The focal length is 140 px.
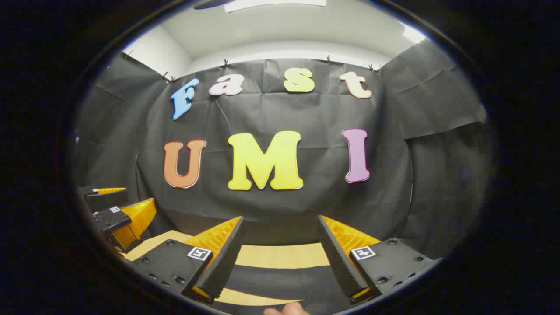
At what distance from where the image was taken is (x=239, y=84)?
77.7 cm

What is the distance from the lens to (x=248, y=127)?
72.6cm

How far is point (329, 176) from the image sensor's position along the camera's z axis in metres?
0.672

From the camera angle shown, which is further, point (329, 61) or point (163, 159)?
point (329, 61)

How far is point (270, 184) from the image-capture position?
26.41 inches

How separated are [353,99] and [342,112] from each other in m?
0.162

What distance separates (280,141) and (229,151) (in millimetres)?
277

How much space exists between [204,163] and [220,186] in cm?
17.0

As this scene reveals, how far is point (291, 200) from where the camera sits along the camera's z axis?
0.657 meters

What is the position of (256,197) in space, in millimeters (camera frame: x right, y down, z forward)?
(-123, 205, 662)

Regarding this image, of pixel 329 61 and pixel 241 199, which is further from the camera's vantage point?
pixel 329 61

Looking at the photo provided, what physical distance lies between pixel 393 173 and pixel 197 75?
163.6 cm

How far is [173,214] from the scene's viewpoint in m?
0.595

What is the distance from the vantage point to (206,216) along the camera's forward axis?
0.669 metres

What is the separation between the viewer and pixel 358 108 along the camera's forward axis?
0.742 metres

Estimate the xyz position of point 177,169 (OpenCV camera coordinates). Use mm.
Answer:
(-589, 58, 638)

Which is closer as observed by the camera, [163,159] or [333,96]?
[163,159]

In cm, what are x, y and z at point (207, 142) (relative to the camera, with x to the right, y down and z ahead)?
(-41.4, -11.8, 70.7)

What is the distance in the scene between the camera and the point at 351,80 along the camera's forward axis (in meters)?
0.789

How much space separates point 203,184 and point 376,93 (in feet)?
4.480

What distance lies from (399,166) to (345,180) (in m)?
0.424
